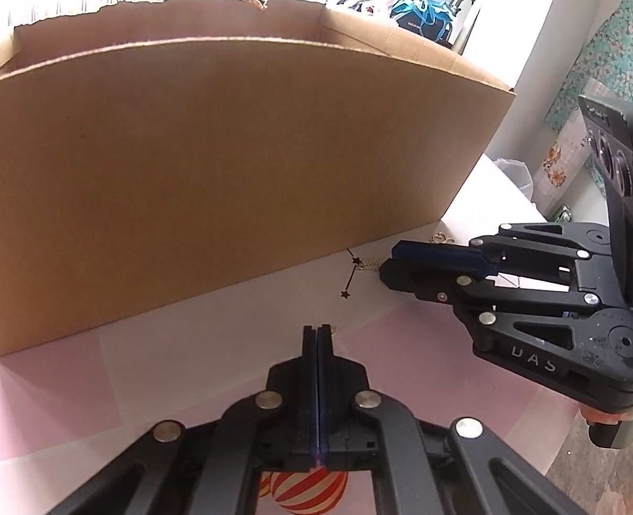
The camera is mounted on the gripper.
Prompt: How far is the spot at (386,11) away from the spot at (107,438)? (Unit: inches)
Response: 61 in

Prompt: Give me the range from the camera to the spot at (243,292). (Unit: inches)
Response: 6 in

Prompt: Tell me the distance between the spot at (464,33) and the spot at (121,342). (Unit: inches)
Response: 62 in

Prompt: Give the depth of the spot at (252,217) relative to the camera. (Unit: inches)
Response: 5 in

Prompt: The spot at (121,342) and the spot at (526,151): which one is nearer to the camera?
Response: the spot at (121,342)

